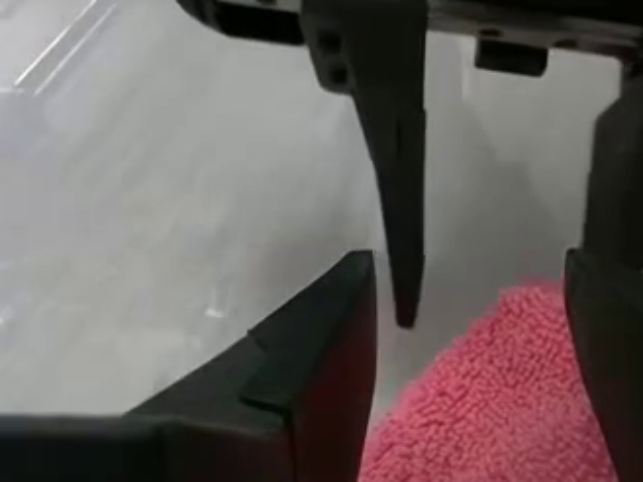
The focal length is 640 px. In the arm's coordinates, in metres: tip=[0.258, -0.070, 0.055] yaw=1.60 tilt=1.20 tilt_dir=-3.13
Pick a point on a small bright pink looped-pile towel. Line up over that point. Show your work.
Small bright pink looped-pile towel: at (485, 451)
Spot straight below the gripper: (443, 446)
Gap right in the picture ≈ 0.010 m
Gap up in the picture ≈ -0.001 m
Picture right, in the arm's axes = (cos(yaw), sin(yaw)) = (cos(1.60), sin(1.60)) = (-0.029, 1.000)
Picture up, in the arm's axes = (-sin(yaw), cos(yaw)) = (-1.000, -0.029)
Move = gap right × picture right + gap up × picture up = 0.010 × (-0.029, 1.000) + (-0.001) × (-1.000, -0.029) = (0.001, 0.010) m
New position = tip + move = (0.258, -0.070) + (0.001, 0.010) = (0.259, -0.060) m
Distance to move = √(0.001² + 0.010²) = 0.010 m
Lined up to begin with (within 0.02 m)? 0.010 < 0.02, so yes
